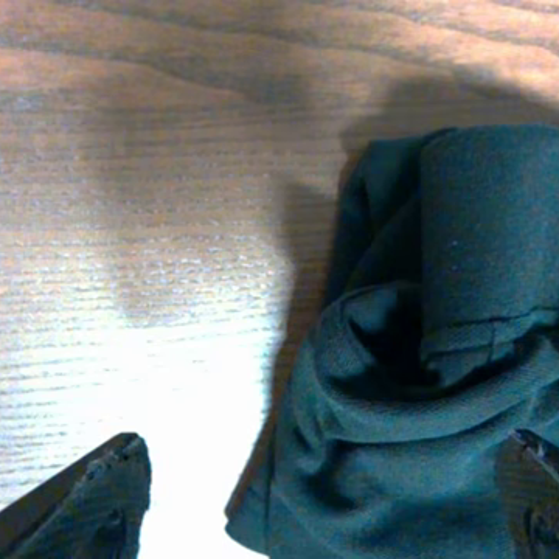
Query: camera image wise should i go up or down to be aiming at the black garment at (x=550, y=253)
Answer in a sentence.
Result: Shift up, then it points at the black garment at (x=550, y=253).
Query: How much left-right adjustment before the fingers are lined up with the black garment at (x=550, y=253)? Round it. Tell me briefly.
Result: About 7 centimeters to the right, I think.
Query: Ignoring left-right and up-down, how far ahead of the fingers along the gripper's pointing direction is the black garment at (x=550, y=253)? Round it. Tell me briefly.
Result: 7 centimeters in the pointing direction.
